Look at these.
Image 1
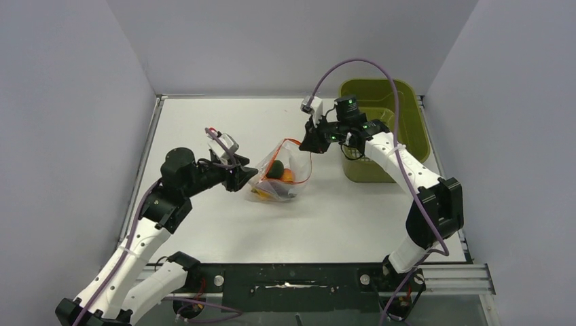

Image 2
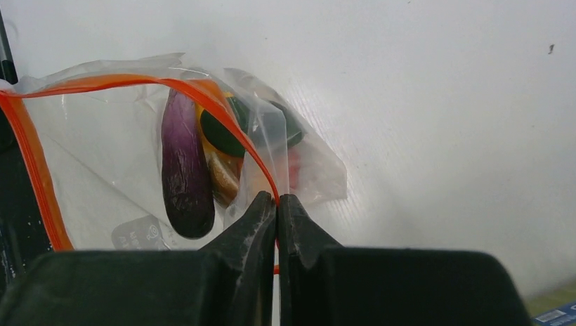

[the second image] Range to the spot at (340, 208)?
34.0 cm
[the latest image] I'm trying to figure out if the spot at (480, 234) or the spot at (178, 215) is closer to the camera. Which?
The spot at (178, 215)
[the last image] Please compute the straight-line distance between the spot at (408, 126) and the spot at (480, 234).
13.6 cm
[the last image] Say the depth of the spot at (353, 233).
33.4 cm
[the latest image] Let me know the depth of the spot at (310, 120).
36.1 cm
